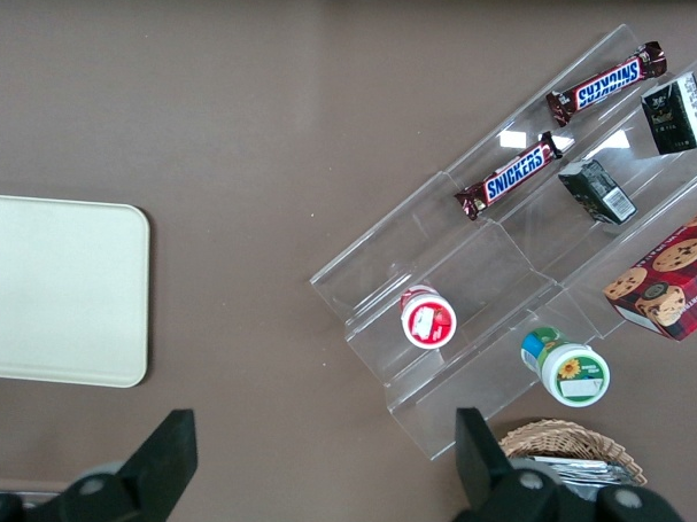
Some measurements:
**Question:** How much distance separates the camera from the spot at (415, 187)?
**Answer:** Approximately 58.7cm.

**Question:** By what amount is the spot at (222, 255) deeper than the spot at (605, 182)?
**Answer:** Approximately 13.3cm.

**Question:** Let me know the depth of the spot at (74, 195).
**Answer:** Approximately 61.6cm.

